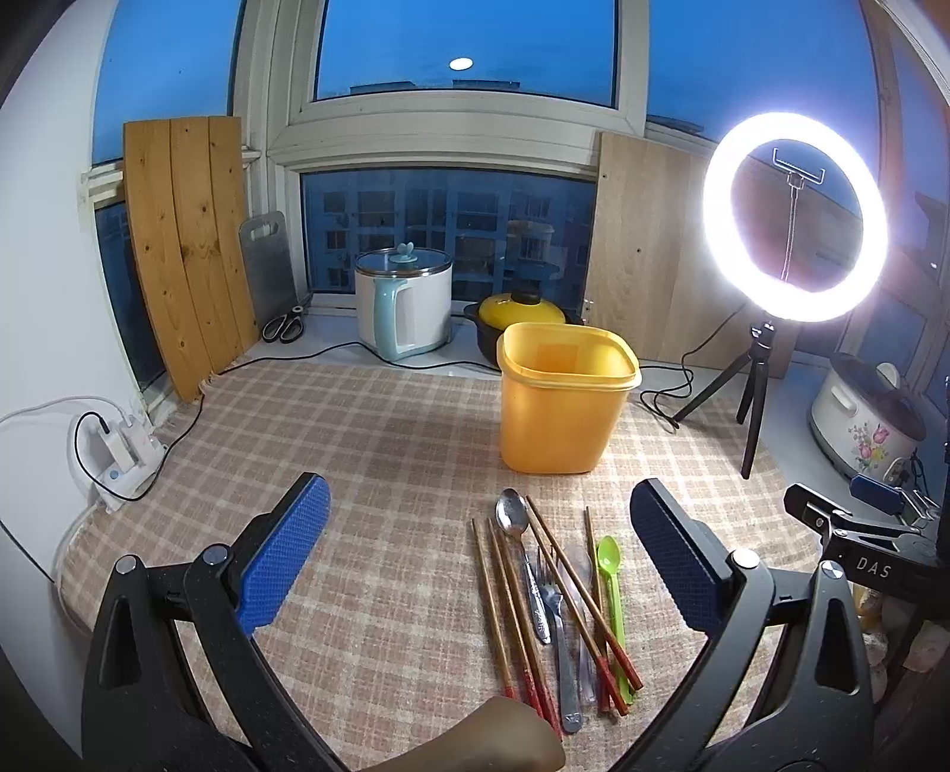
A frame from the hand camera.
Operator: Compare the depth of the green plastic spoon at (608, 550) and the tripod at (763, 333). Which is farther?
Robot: Of the two, the green plastic spoon at (608, 550) and the tripod at (763, 333), the farther is the tripod.
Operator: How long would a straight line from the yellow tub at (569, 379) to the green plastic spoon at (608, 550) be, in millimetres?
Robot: Straight-line distance, the yellow tub at (569, 379) to the green plastic spoon at (608, 550): 174 mm.
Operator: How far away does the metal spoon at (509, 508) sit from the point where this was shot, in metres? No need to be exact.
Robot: The camera is separated from the metal spoon at (509, 508) by 0.35 m.
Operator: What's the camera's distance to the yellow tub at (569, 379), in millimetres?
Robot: From the viewpoint of this photo, the yellow tub at (569, 379) is 322 mm away.
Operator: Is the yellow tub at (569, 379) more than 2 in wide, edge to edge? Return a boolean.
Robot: true
